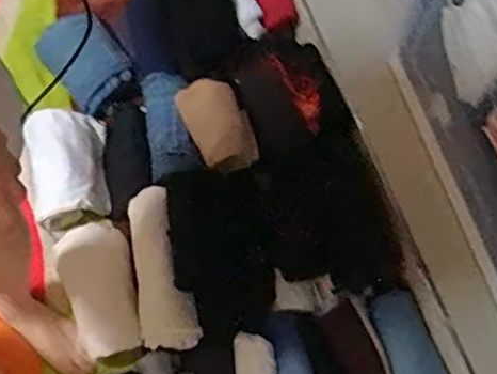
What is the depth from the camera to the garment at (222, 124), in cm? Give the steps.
Edge pixels: (195, 80), (243, 168)
Physical span parallel to the image plane ≈ 18.2 cm
Span in pixels = √((243 - 195)² + (168 - 80)²) = 100 px
Focal length ≈ 640 px
Depth = focal length · physical span / span in pixels = 640 · 18.2 / 100 = 116.5 cm
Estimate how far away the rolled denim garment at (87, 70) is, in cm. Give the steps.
Edge pixels: (56, 19), (115, 95)
Physical span parallel to the image plane ≈ 20.5 cm
Span in pixels = √((115 - 56)² + (95 - 19)²) = 96 px
Depth = focal length · physical span / span in pixels = 640 · 20.5 / 96 = 136.7 cm
